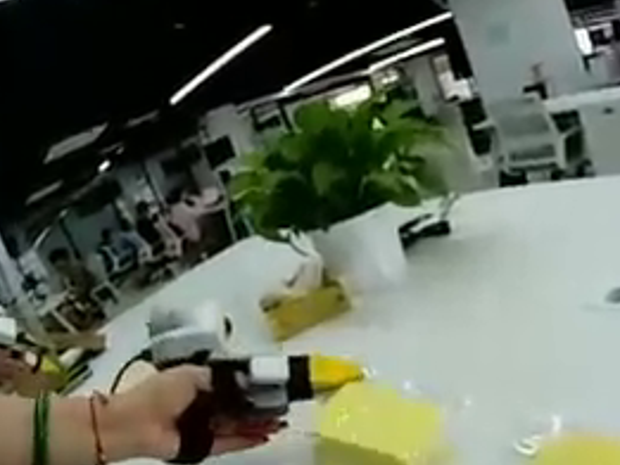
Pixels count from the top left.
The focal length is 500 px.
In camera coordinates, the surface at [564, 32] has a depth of 4.9 meters.
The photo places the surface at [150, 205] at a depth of 5.8 meters.
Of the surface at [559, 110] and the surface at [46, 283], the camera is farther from the surface at [46, 283].
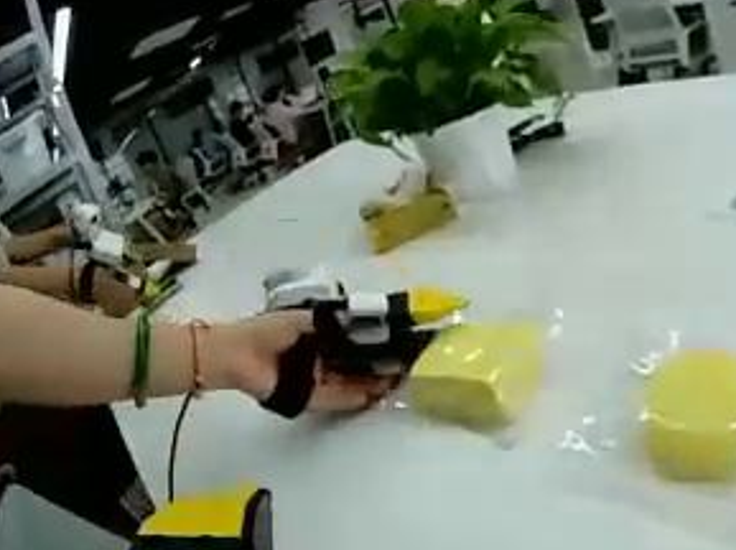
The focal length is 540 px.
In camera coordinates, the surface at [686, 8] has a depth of 2.6 meters.
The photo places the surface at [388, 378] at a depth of 0.5 meters.
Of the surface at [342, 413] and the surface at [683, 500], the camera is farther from the surface at [342, 413].
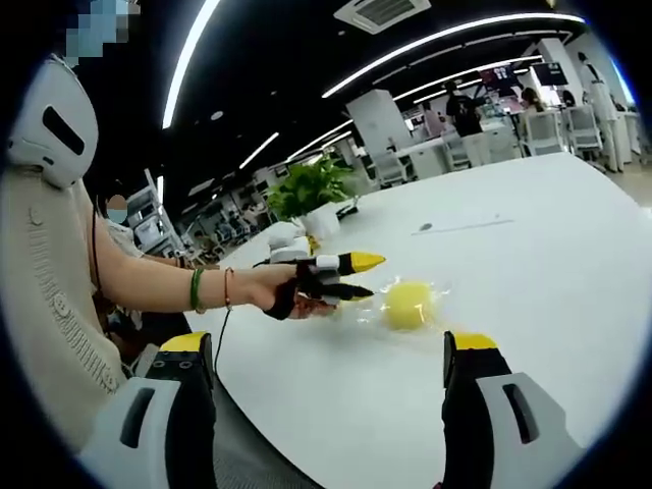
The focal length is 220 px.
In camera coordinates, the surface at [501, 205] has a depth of 0.4 meters.
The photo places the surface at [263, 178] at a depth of 5.6 meters.
